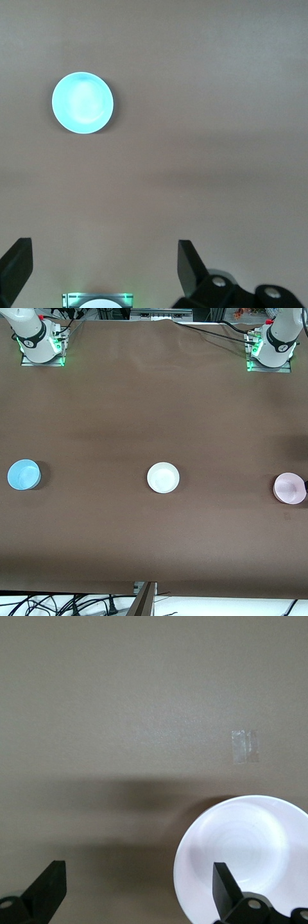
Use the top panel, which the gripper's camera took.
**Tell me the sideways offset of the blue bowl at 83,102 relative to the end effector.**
70 mm left.

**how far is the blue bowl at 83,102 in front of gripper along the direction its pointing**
About 378 mm.

